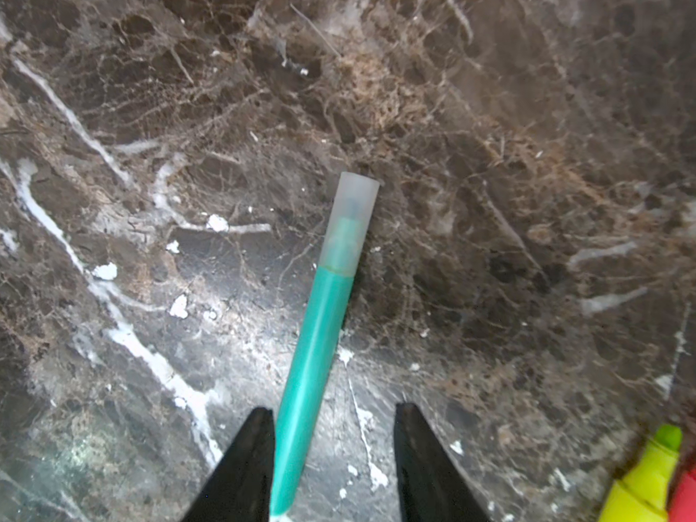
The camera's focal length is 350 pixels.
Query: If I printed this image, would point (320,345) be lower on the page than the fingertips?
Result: No.
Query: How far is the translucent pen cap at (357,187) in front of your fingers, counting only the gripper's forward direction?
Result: Around 2.4 in forward.
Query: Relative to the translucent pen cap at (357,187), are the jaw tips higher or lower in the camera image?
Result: In the camera image, the jaw tips appear lower than the translucent pen cap at (357,187).
